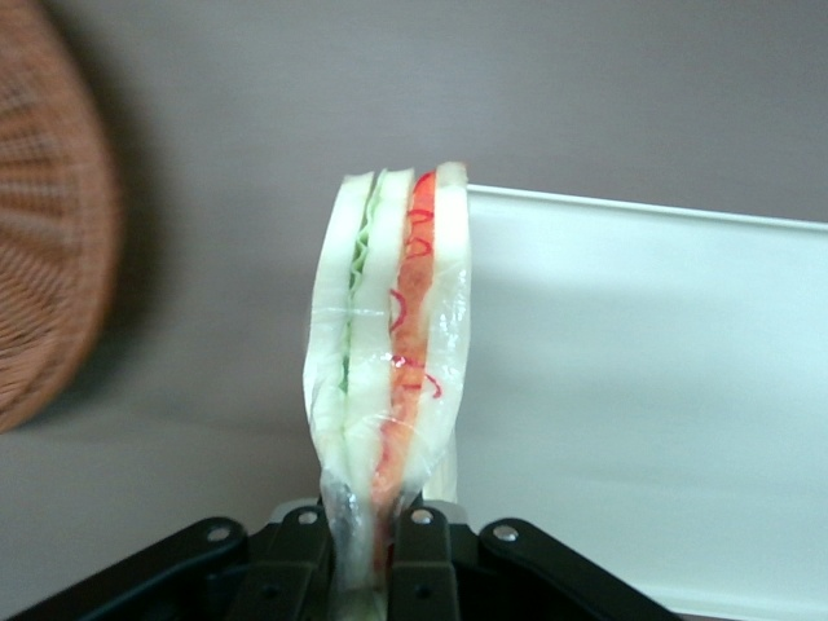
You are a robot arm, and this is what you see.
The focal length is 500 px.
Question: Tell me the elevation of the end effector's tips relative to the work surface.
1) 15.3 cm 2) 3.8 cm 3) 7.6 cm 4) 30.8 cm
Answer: 1

